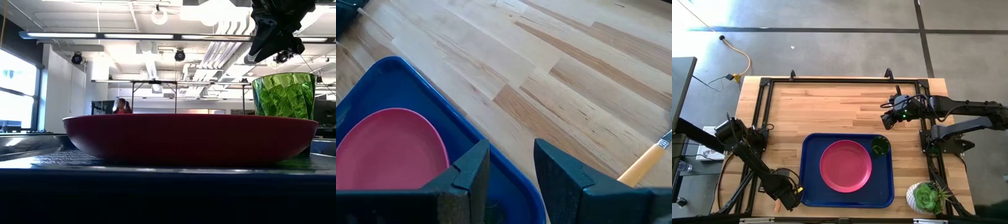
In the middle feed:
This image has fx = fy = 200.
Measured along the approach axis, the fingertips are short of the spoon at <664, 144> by 12.3 cm.
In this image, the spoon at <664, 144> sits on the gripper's right.
